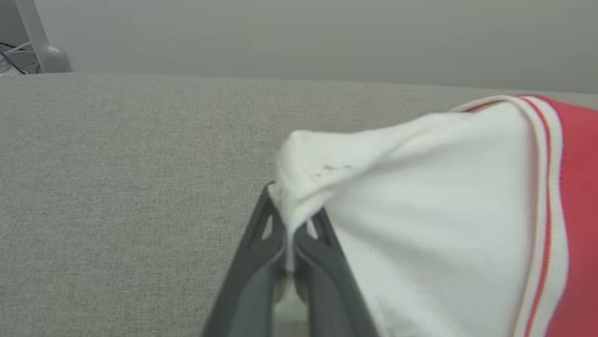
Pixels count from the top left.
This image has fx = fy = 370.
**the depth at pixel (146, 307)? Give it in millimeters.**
Approximately 211 millimeters.

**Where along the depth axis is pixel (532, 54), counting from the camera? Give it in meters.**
Approximately 0.669 meters.

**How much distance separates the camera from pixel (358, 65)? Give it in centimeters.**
Approximately 65.4 centimeters.

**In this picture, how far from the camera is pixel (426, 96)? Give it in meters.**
Approximately 0.422 meters.

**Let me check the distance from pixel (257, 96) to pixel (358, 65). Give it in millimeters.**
Approximately 333 millimeters.

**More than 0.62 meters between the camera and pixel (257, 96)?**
No.

